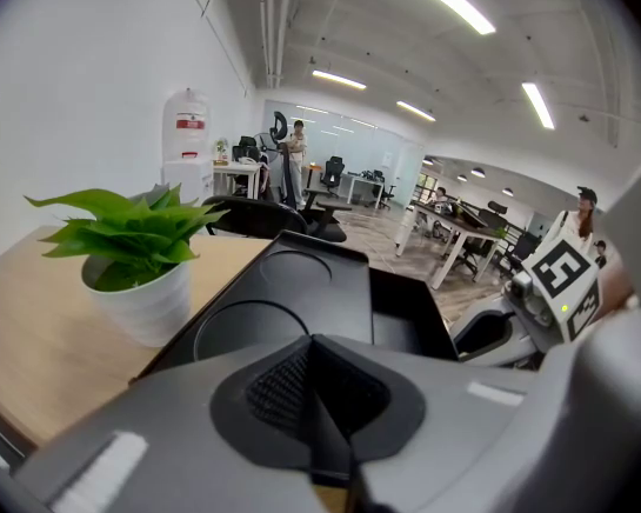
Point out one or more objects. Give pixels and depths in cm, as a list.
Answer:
- box lid (292, 298): 16.0 cm

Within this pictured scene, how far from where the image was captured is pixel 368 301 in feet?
0.593

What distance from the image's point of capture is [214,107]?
4.567 feet

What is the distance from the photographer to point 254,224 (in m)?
0.629

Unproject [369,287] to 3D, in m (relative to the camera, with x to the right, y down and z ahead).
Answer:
(0.058, 0.037, 0.204)

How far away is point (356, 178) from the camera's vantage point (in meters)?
4.228

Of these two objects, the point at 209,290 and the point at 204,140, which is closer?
the point at 209,290

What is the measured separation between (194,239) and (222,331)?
290 mm

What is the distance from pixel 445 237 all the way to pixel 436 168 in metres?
2.567

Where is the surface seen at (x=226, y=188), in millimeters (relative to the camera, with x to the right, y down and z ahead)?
(-1452, -1057, 2412)

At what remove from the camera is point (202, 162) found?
0.959m

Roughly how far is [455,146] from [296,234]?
519.8 cm

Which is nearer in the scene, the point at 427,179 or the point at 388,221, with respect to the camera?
the point at 388,221

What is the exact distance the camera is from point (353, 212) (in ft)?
12.285

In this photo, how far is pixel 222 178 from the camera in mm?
2163

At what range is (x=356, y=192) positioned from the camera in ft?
14.987

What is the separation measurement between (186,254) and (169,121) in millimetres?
1341

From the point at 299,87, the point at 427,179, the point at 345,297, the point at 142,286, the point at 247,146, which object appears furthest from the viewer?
the point at 427,179
